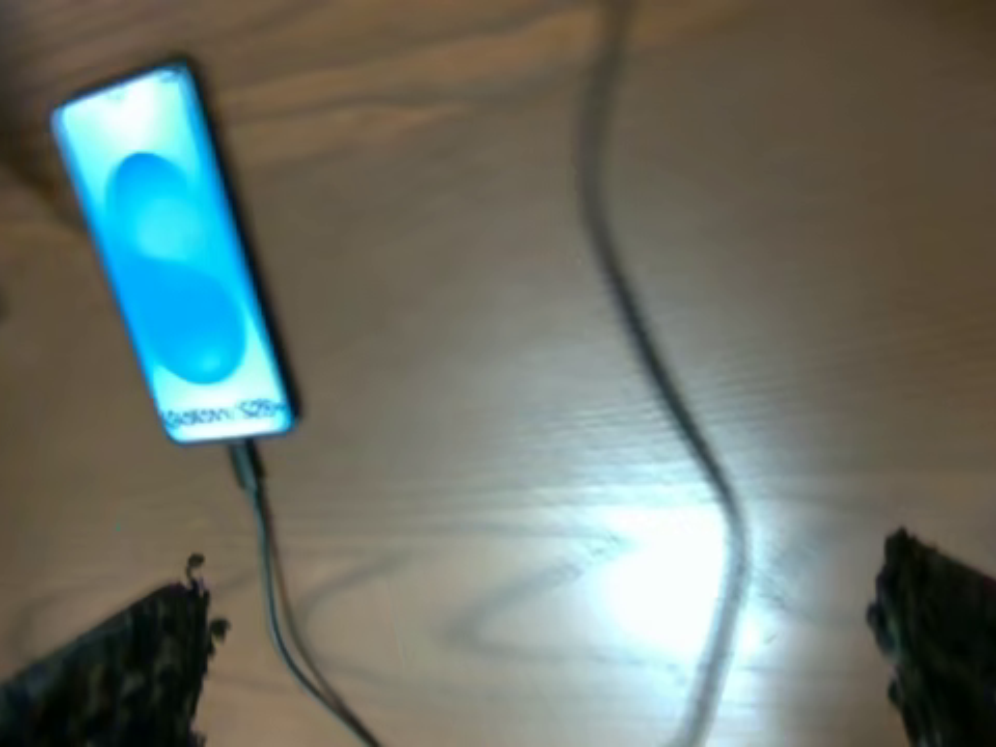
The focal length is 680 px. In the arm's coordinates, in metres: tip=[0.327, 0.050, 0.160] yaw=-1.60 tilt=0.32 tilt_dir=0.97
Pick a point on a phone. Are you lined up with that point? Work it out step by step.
Phone: at (129, 125)
Going straight down, the gripper lands at: (635, 350)
Error right in the picture ≈ -0.209 m
Error up in the picture ≈ 0.084 m
Picture right, in the arm's axes = (cos(yaw), sin(yaw)) = (cos(-1.60), sin(-1.60)) = (-0.029, -1.000)
Picture up, in the arm's axes = (-sin(yaw), cos(yaw)) = (1.000, -0.029)
Move = error right × picture right + error up × picture up = -0.209 × (-0.029, -1.000) + 0.084 × (1.000, -0.029) = (0.090, 0.207) m
Goal = tip + move = (0.327, 0.050) + (0.090, 0.207) = (0.417, 0.257) m
Length of the move = √(0.090² + 0.207²) = 0.226 m
Lined up (within 0.02 m)? 0.226 ≥ 0.02, so no
